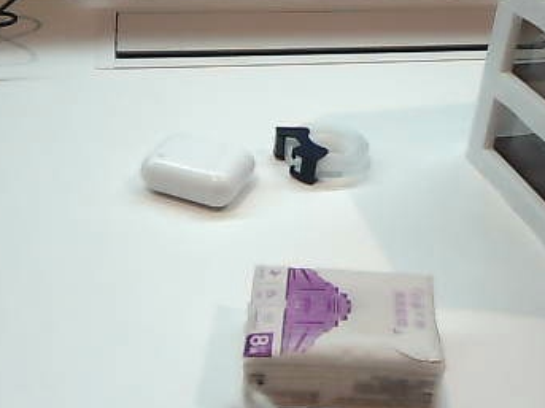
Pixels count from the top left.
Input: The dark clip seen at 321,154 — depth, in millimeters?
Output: About 404 mm.
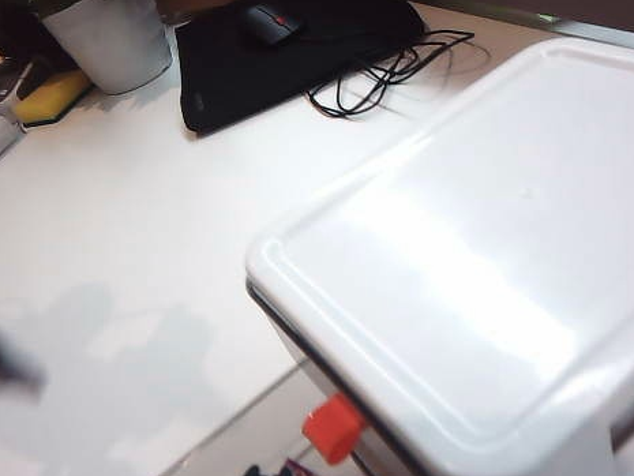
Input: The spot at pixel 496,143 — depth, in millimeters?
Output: About 224 mm.
